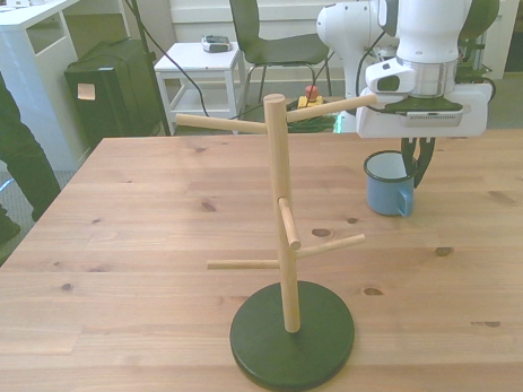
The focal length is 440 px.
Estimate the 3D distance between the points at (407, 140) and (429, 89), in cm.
10.2
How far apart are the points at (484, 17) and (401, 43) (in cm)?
14.1
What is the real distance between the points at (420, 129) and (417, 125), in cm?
0.8
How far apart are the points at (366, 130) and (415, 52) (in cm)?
13.8
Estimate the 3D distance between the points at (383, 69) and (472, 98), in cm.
13.9
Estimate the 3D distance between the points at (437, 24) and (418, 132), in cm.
17.0
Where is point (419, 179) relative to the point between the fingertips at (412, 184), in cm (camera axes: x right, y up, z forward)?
0.7, 1.0, -1.8
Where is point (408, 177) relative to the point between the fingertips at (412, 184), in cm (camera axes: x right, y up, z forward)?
-1.2, 1.2, -1.9
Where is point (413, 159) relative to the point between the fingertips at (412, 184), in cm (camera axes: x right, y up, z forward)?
-0.7, 4.2, -3.6
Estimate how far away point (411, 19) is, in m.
0.590
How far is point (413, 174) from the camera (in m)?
0.729
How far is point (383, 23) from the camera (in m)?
0.665
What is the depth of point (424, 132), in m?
0.683
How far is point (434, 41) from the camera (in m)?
0.592
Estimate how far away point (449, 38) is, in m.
0.594
